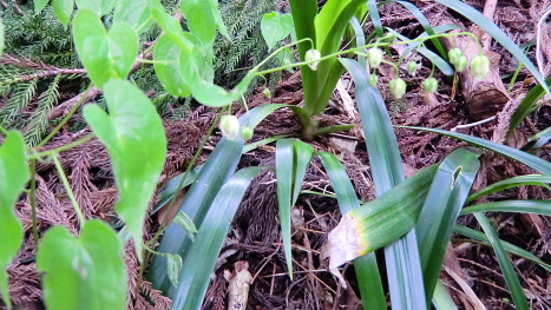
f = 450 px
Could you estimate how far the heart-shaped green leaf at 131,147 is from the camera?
18.5 centimeters.

